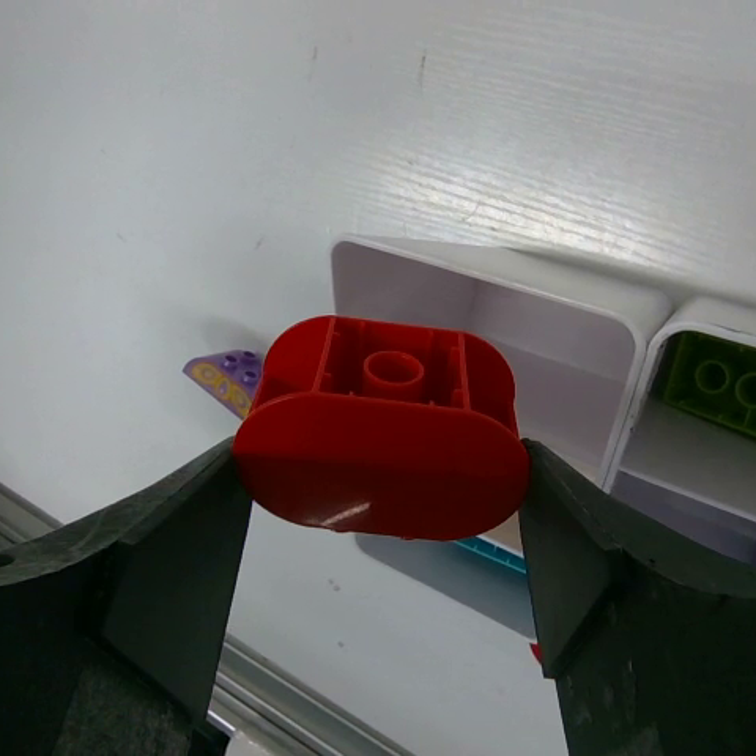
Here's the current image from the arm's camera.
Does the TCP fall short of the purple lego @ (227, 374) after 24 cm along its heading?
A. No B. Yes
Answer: A
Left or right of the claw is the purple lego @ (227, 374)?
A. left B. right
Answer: A
